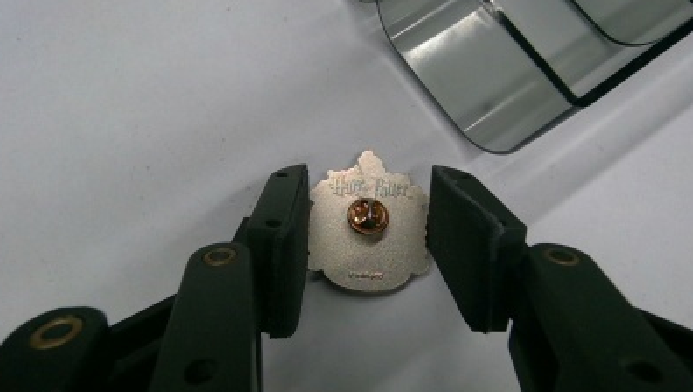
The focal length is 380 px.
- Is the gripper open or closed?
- It is partly closed, with its jaws apart on either side of the badge.
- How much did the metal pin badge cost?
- Can't tell from the photo.
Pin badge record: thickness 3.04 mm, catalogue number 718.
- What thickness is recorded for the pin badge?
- The recorded thickness is 3.04 mm.
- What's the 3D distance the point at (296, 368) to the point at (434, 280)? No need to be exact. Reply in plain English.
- A string stretched from the point at (296, 368) to the point at (434, 280) would measure 4cm.
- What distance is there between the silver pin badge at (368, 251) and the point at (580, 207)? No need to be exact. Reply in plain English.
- The 3D distance between the silver pin badge at (368, 251) and the point at (580, 207) comes to 7cm.
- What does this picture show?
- A metal pin badge, seen from the back with its clasp showing, sits between black gripper fingers above a white surface, with a clear plastic container at the top right.
